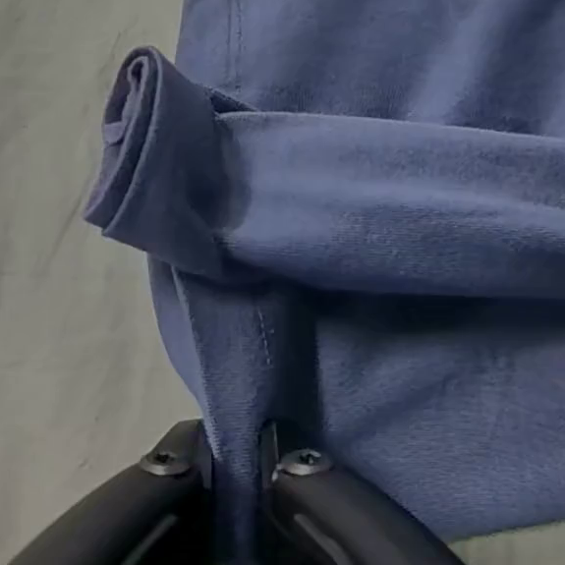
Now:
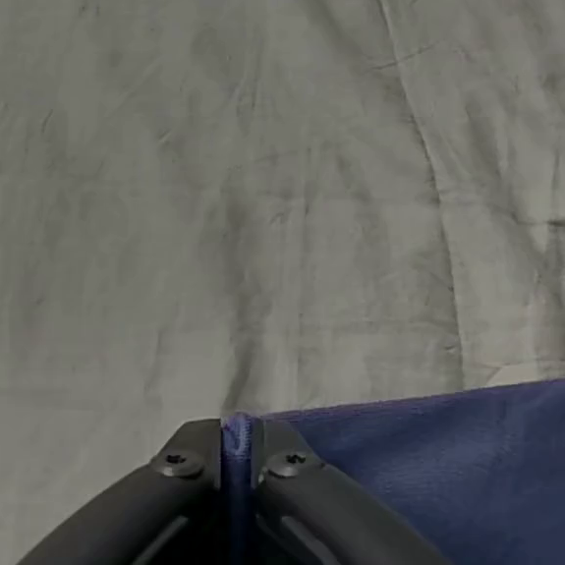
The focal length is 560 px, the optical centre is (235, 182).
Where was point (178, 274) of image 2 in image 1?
[141, 0]
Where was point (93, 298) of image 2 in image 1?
[65, 18]
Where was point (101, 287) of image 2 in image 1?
[73, 11]
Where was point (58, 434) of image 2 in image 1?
[19, 119]
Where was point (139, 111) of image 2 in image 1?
out of view
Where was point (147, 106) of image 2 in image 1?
out of view
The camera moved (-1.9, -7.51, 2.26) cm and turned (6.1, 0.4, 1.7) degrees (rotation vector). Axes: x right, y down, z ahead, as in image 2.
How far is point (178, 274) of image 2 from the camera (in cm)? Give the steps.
Match in image 1: (141, 0)
Lens distortion: too large to triangulate
Estimated depth ≈ 18.1 cm
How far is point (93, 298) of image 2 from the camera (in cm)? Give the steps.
Match in image 1: (65, 18)
Lens distortion: too large to triangulate
Estimated depth ≈ 17.6 cm
